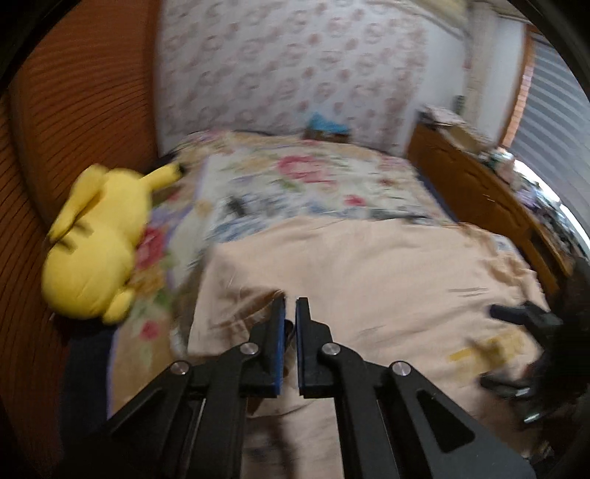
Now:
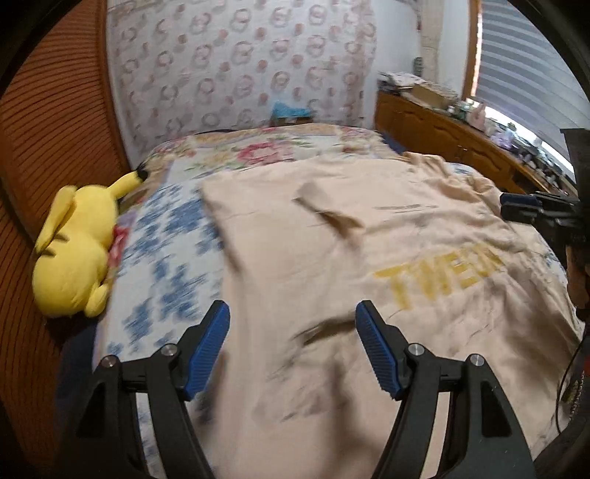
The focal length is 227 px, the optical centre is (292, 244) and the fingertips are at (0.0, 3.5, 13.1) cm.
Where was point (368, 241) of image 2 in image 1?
[439, 325]
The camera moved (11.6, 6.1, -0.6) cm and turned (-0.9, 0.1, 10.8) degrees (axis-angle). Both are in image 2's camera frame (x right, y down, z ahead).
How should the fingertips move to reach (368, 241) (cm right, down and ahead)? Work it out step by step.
Match in image 1: (439, 325)
Lens distortion: too large to triangulate
Estimated depth ≈ 22.0 cm
Right of the camera ≈ 7.6 cm
Down from the camera ≈ -0.4 cm
From the fingertips = (right, down, depth) − fingertips = (7.6, -0.4, 22.0) − (0.0, 3.5, 13.1) = (7.6, -3.9, 8.9) cm
Is that point where the fingertips would close? no
